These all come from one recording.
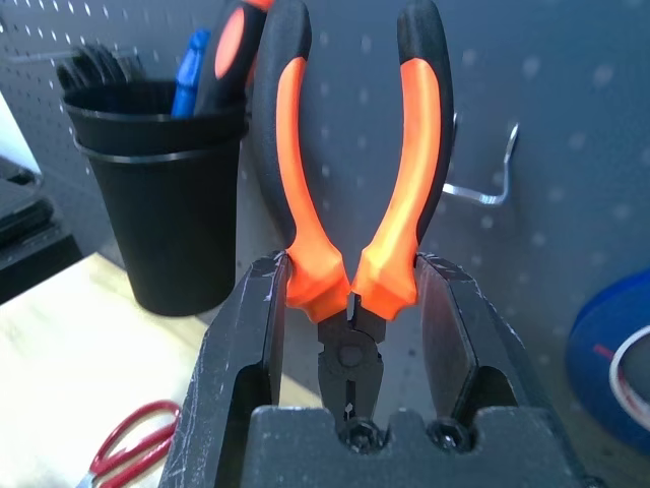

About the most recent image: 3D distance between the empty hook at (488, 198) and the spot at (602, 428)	15 centimetres
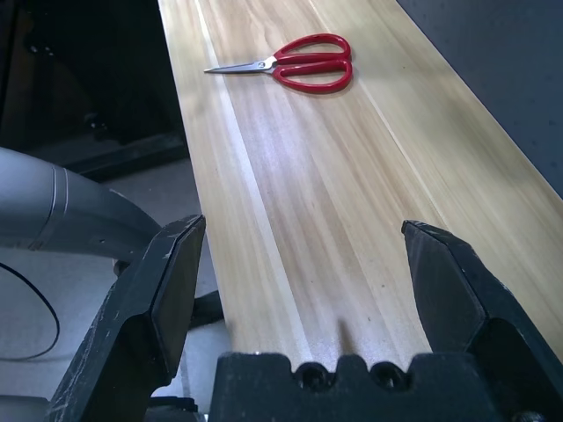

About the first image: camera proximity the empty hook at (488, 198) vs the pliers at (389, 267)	the pliers
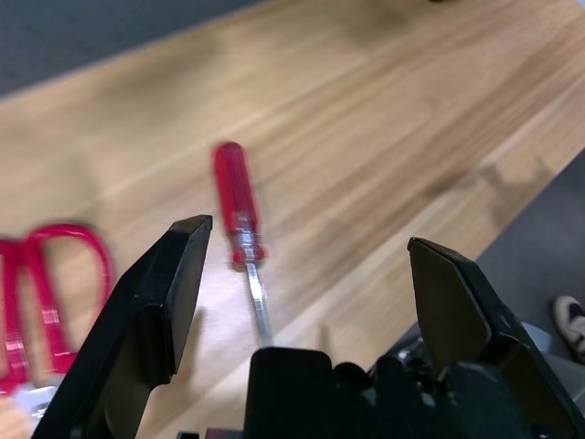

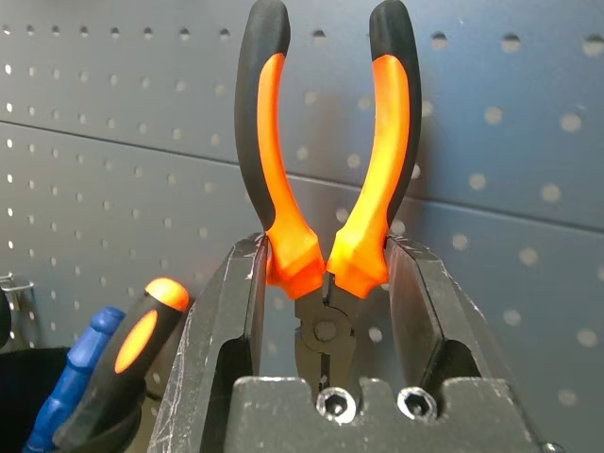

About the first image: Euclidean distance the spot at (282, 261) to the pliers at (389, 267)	3 centimetres
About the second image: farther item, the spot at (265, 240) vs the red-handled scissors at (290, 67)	the red-handled scissors at (290, 67)
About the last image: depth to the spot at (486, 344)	7 centimetres
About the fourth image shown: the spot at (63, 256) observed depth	26 centimetres
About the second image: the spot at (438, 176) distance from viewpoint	31 centimetres
